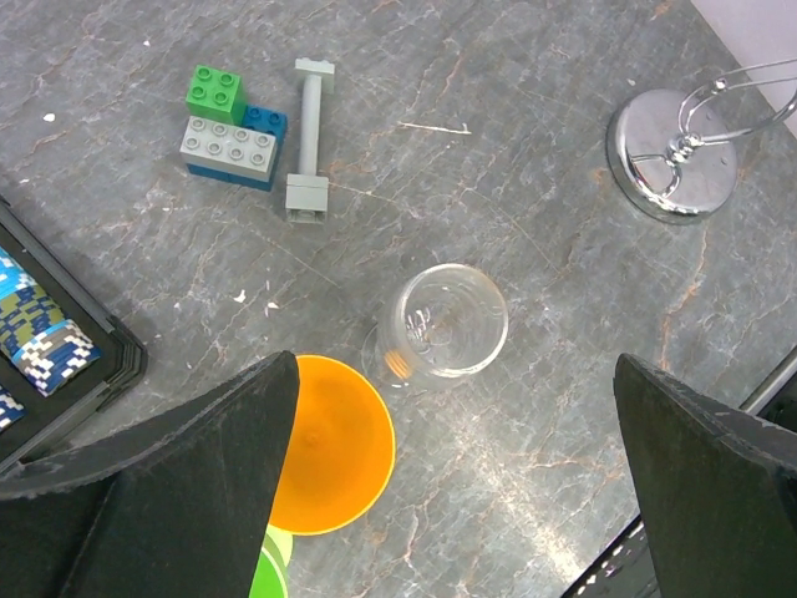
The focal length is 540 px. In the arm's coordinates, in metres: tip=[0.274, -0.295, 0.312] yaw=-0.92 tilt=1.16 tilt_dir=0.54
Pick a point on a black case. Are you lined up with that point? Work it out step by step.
Black case: at (55, 411)
Going straight down, the gripper lands at: (370, 420)
Offset right in the picture: about -0.199 m
Offset up in the picture: about 0.001 m
Picture right, in the arm's axes = (cos(yaw), sin(yaw)) = (cos(-0.92), sin(-0.92)) = (0.606, -0.796)
Picture up, in the arm's axes = (-sin(yaw), cos(yaw)) = (0.796, 0.606)
Move = offset right * picture right + offset up * picture up = -0.199 * (0.606, -0.796) + 0.001 * (0.796, 0.606) = (-0.120, 0.159) m
Goal = tip + move = (0.274, -0.295) + (-0.120, 0.159) = (0.154, -0.136) m
Length of the move = sqrt((-0.120)^2 + 0.159^2) = 0.199 m
Lined up (within 0.02 m)? 0.199 >= 0.02, so no
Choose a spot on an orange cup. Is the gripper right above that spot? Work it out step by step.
Orange cup: at (326, 498)
Going straight down, the gripper lands at: (370, 420)
Offset right in the picture: about -0.033 m
Offset up in the picture: about -0.047 m
Picture right, in the arm's axes = (cos(yaw), sin(yaw)) = (cos(-0.92), sin(-0.92)) = (0.606, -0.796)
Picture up, in the arm's axes = (-sin(yaw), cos(yaw)) = (0.796, 0.606)
Move = offset right * picture right + offset up * picture up = -0.033 * (0.606, -0.796) + (-0.047) * (0.796, 0.606) = (-0.057, -0.002) m
Goal = tip + move = (0.274, -0.295) + (-0.057, -0.002) = (0.217, -0.297) m
Length of the move = sqrt((-0.057)^2 + (-0.002)^2) = 0.057 m
Lined up (within 0.02 m)? 0.057 >= 0.02, so no
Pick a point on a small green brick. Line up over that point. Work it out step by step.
Small green brick: at (217, 102)
Going straight down, the gripper lands at: (370, 420)
Offset right in the picture: about -0.126 m
Offset up in the picture: about 0.223 m
Picture right, in the arm's axes = (cos(yaw), sin(yaw)) = (cos(-0.92), sin(-0.92)) = (0.606, -0.796)
Picture up, in the arm's axes = (-sin(yaw), cos(yaw)) = (0.796, 0.606)
Move = offset right * picture right + offset up * picture up = -0.126 * (0.606, -0.796) + 0.223 * (0.796, 0.606) = (0.101, 0.235) m
Goal = tip + move = (0.274, -0.295) + (0.101, 0.235) = (0.375, -0.060) m
Length of the move = sqrt(0.101^2 + 0.235^2) = 0.256 m
Already lined up (within 0.02 m)? 0.256 >= 0.02, so no
